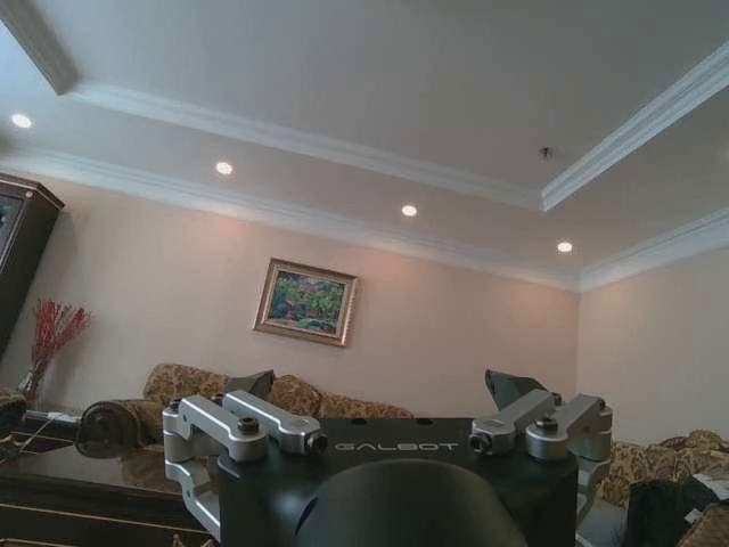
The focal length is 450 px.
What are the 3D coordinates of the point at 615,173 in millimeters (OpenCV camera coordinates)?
(1566, -635, 2679)

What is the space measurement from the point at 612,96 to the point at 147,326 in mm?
3477

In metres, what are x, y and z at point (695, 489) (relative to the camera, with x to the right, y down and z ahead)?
(1.168, 0.731, 1.525)

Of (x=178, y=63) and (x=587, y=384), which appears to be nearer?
(x=178, y=63)

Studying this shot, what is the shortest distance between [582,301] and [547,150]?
6.549ft

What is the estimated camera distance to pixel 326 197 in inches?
144.34

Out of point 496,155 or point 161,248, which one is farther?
point 161,248

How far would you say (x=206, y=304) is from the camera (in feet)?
11.907

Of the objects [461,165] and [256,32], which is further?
[461,165]

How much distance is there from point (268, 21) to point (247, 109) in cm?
79.6

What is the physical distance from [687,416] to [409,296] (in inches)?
83.91

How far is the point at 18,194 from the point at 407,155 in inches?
110.27

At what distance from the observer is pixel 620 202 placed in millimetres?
2985

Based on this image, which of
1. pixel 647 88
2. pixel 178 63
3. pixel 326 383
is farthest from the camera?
pixel 326 383

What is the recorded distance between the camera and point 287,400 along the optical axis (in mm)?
3254

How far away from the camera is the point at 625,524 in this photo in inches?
72.58

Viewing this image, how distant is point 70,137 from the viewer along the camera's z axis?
3.420 meters

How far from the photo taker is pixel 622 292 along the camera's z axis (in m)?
3.703

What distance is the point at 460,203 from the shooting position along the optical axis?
3.363 m

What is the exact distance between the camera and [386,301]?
3.894 m

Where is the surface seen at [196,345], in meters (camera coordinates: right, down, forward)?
(-1.283, 0.539, 3.538)

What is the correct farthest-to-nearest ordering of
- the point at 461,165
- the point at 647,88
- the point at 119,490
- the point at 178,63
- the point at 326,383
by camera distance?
the point at 326,383 → the point at 461,165 → the point at 178,63 → the point at 647,88 → the point at 119,490

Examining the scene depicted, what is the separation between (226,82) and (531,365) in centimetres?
331.9
